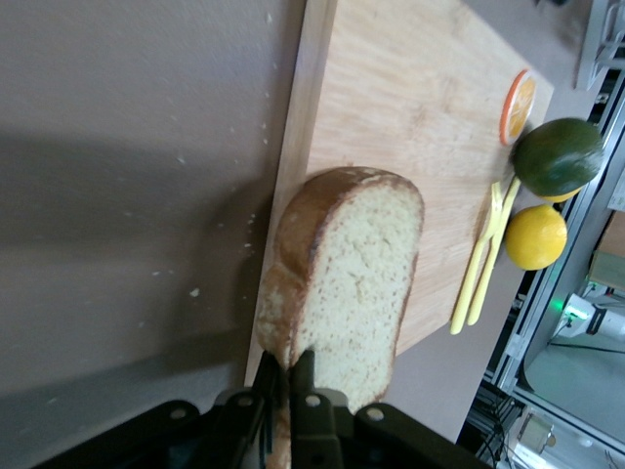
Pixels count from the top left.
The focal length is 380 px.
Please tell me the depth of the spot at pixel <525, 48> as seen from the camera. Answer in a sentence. The spot at pixel <525, 48> is at a depth of 31.8cm.
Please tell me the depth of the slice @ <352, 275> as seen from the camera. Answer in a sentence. The slice @ <352, 275> is at a depth of 16.8cm.
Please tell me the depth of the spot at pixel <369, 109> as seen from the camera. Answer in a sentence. The spot at pixel <369, 109> is at a depth of 17.1cm.
